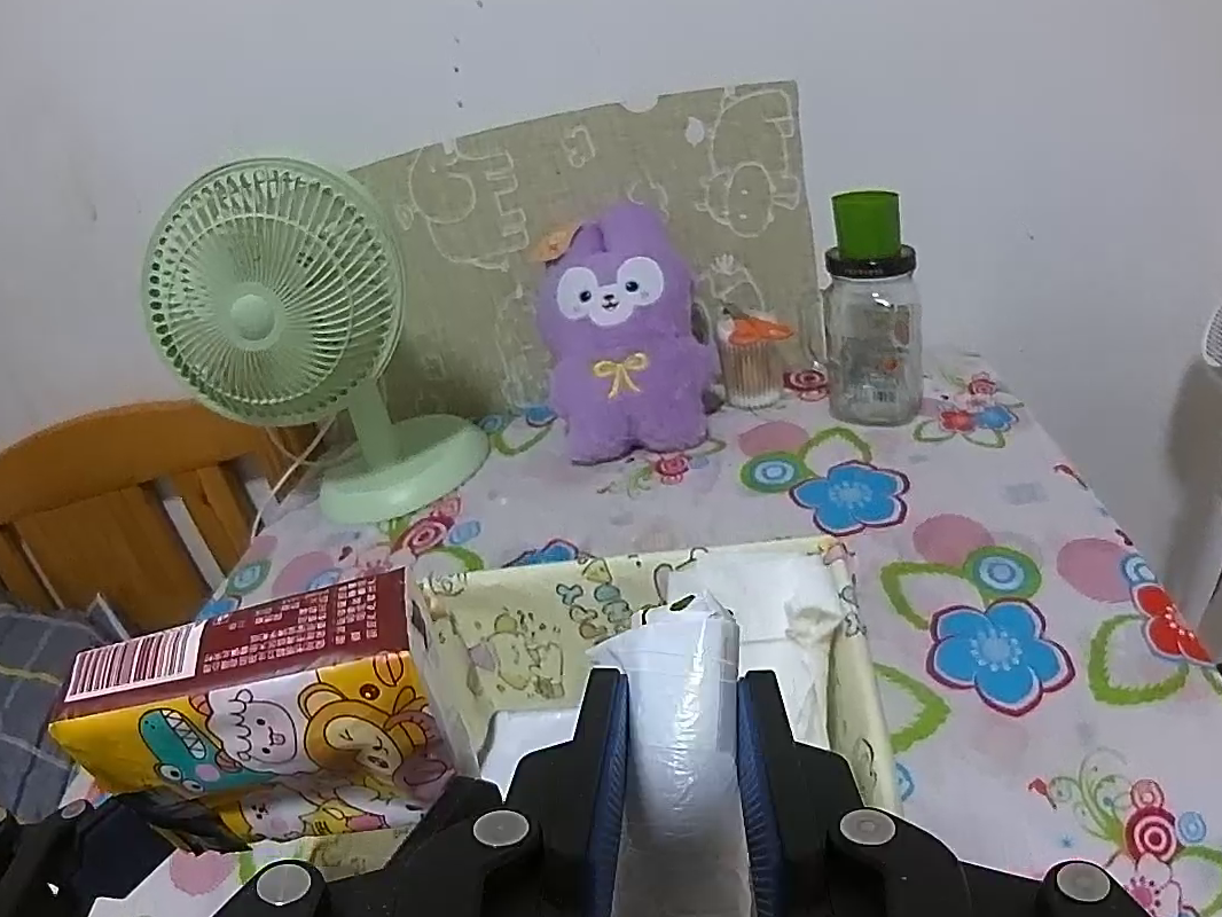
Query: Checking: how far is the box at <280, 720> from my camera right now? Give it in inches.
Result: 3.8 inches.
Query: The purple plush at <629, 378> is how far from the box at <280, 720>? Give it in inches.
Result: 19.4 inches.
Query: Compared to 6.5 inches, is the purple plush wider?
Result: No.
